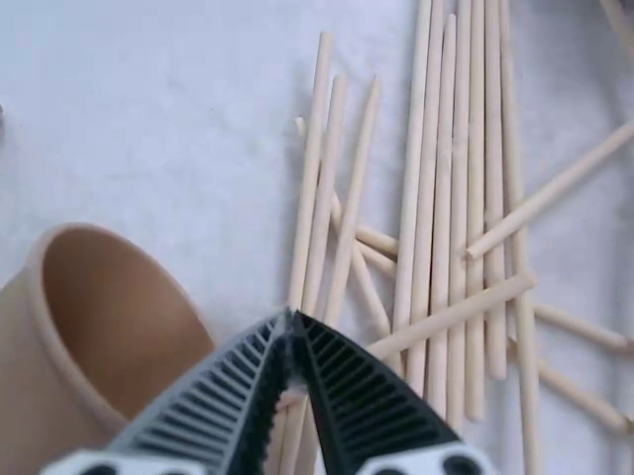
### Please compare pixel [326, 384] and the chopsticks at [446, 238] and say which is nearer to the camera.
Pixel [326, 384] sits closer.

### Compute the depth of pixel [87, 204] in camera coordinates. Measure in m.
The depth is 0.189 meters.

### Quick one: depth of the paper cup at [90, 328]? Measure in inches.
5.9 inches or so.

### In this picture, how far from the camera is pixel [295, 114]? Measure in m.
0.184 meters or so.

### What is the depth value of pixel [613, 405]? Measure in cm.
Close to 13.6 centimeters.

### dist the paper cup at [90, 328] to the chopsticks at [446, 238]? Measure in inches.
The distance is about 4.8 inches.

